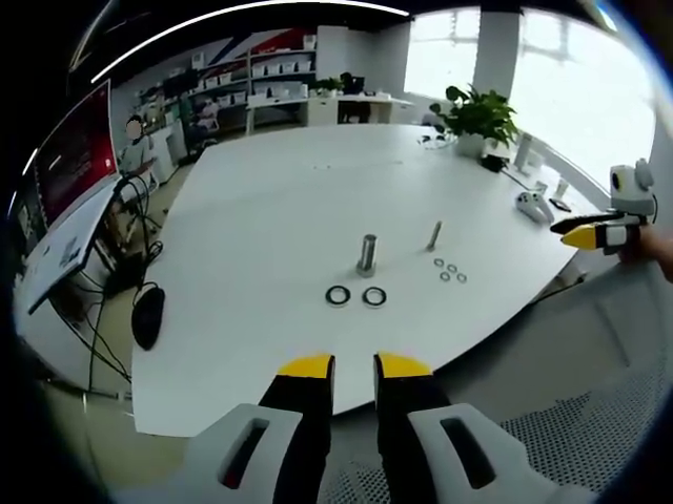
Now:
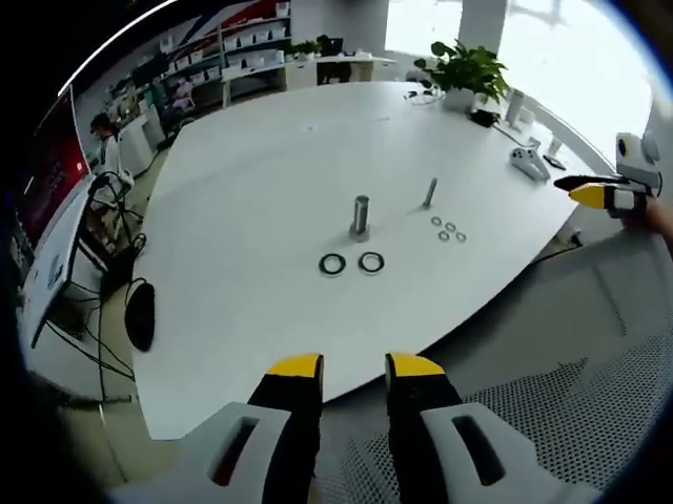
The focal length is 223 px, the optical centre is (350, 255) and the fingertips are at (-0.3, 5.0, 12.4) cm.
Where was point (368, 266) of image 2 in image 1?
[371, 299]
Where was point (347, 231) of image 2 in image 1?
[354, 266]
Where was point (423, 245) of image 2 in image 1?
[425, 284]
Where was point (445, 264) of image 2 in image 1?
[445, 302]
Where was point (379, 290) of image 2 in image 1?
[380, 322]
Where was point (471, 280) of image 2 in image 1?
[469, 318]
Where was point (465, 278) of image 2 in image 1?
[463, 316]
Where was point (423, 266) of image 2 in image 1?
[423, 303]
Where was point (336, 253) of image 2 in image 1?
[342, 286]
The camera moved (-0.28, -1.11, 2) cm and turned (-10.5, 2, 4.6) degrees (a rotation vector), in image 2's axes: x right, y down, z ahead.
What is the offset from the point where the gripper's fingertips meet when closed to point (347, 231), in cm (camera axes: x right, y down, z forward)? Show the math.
Same point in image 1: (354, 266)
Lens distortion: small
With the camera's turn undone = (354, 266) rotated by (10.5, -2, -4.6) degrees = (345, 225)
Shift in y = 225 - 231 = -6 px, too small to triangulate
Depth ≈ 33.4 cm
Right of the camera = (x - centre x) × depth / focal length = (347 - 350) × 33.4 / 223 = -0.4 cm
Down from the camera = (y - centre y) × depth / focal length = (231 - 255) × 33.4 / 223 = -3.6 cm
Offset = (right, down, depth) - fingertips = (-0.4, -3.6, 33.4) - (-0.3, 5.0, 12.4) = (-0.1, -8.6, 21.0) cm
Between the fingers? no
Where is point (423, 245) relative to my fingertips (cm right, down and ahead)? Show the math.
Same point in image 1: (425, 284)
Lens distortion: small
With the camera's turn undone = (425, 284) rotated by (10.5, -2, -4.6) degrees = (417, 237)
Shift in y = 237 - 245 = -8 px, too small to triangulate
Depth ≈ 32.2 cm
Right of the camera ≈ 11.0 cm
Down from the camera ≈ -1.6 cm
Offset = (right, down, depth) - fingertips = (11.0, -1.6, 32.2) - (-0.3, 5.0, 12.4) = (11.3, -6.6, 19.8) cm
Between the fingers? no
